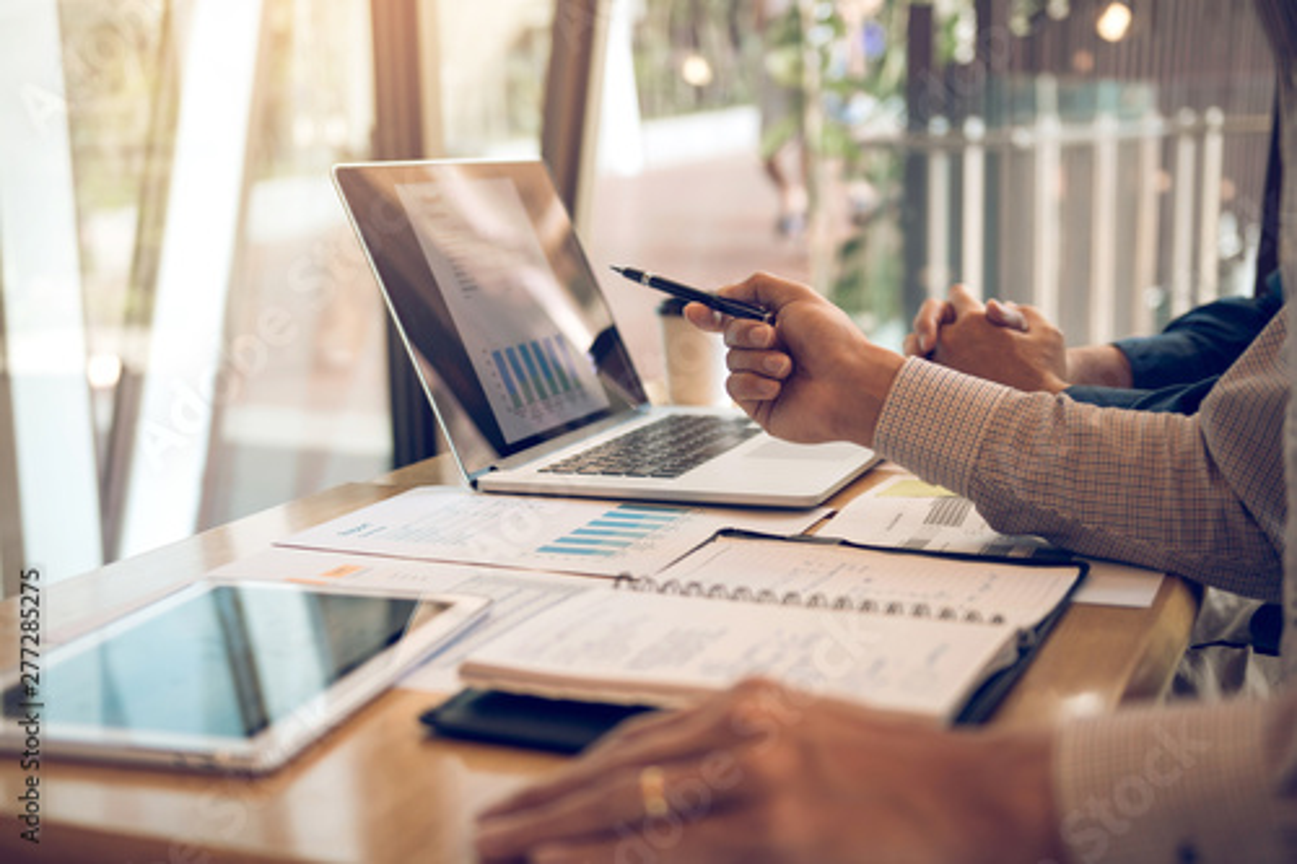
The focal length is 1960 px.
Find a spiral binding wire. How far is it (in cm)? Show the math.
Pixel: (795, 600)
Edge pixels: (613, 585), (1002, 621)
Size in pixels = √((1002 − 613)² + (621 − 585)²) = 391 px
True size ≈ 19.2 cm
Depth = focal length × true size ÷ size in pixels = 1960 × 19.2 ÷ 391 = 96.2 cm
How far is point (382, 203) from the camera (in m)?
1.22
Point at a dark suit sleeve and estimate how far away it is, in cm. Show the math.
Pixel: (1199, 341)
Edge pixels: (1082, 400), (1282, 299)
Size in pixels = √((1282 − 1082)² + (400 − 299)²) = 224 px
True size ≈ 15.8 cm
Depth = focal length × true size ÷ size in pixels = 1960 × 15.8 ÷ 224 = 138.2 cm
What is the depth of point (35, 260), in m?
1.66
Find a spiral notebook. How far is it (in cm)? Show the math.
Pixel: (792, 631)
Edge pixels: (460, 668), (1057, 616)
Size in pixels = √((1057 − 460)² + (668 − 616)²) = 599 px
True size ≈ 26.9 cm
Depth = focal length × true size ÷ size in pixels = 1960 × 26.9 ÷ 599 = 88.0 cm
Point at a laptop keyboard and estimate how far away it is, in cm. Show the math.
Pixel: (660, 447)
Edge pixels: (543, 470), (758, 426)
Size in pixels = √((758 − 543)² + (470 − 426)²) = 219 px
True size ≈ 14.0 cm
Depth = focal length × true size ÷ size in pixels = 1960 × 14.0 ÷ 219 = 125.3 cm
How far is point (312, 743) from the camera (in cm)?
83.4
